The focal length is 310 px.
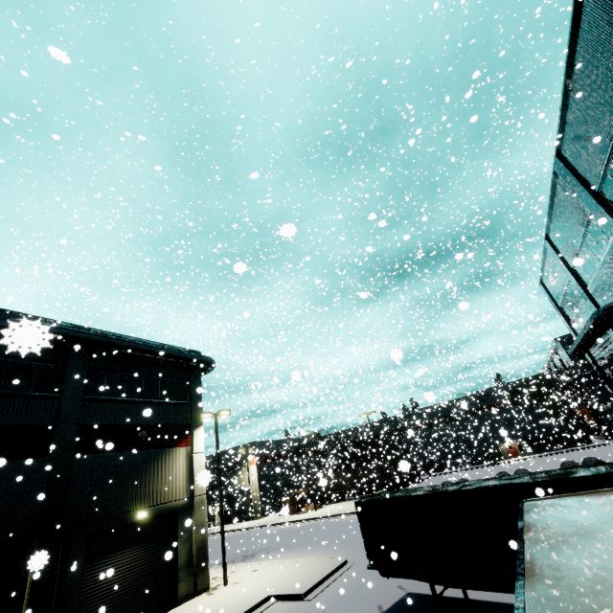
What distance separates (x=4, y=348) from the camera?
15.0 m

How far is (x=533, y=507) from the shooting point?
4.59 meters

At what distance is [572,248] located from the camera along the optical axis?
17.4m

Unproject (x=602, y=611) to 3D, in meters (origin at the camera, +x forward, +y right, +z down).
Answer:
(1.95, 1.88, 1.94)

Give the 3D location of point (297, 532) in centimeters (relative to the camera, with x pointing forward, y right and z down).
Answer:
(3095, -92, 2278)

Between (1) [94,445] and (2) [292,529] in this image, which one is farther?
(2) [292,529]

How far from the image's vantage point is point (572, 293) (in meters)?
21.2

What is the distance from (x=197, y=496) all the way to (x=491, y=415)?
168 feet

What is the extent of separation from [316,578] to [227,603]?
451cm

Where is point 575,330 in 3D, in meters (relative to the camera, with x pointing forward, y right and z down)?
(24.02, 21.05, 1.91)

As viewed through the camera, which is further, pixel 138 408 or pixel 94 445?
pixel 138 408

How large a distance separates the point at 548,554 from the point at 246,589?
19572mm

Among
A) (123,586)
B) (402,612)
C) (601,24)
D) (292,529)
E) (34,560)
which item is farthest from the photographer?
(292,529)

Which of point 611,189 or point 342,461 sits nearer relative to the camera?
point 611,189

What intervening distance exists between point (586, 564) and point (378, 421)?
6476 centimetres

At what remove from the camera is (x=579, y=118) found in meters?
11.3

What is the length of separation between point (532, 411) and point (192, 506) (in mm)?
53513

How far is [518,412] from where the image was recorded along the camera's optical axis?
50656 mm

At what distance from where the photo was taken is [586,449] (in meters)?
42.8

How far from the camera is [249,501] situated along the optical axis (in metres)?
48.9

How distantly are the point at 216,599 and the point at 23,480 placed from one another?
11.3 meters

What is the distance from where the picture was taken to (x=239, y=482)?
166 feet

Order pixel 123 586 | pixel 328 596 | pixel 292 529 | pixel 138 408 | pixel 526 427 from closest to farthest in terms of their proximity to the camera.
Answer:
pixel 328 596
pixel 123 586
pixel 138 408
pixel 292 529
pixel 526 427
